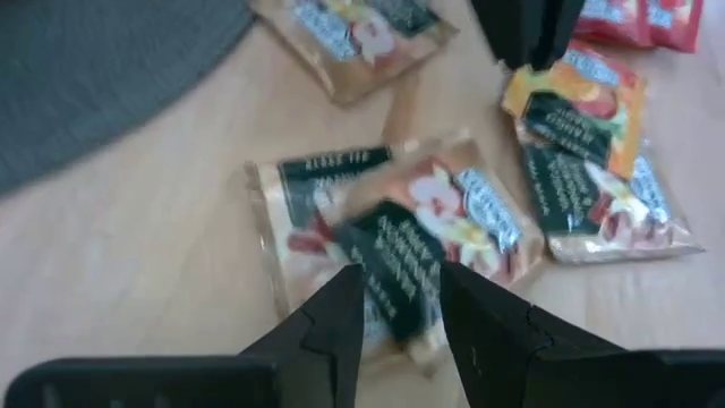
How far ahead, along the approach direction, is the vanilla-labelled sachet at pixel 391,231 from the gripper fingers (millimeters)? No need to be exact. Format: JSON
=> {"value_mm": 15}
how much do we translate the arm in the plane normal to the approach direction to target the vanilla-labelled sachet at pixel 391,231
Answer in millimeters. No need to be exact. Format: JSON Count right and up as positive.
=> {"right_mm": -2, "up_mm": 7}
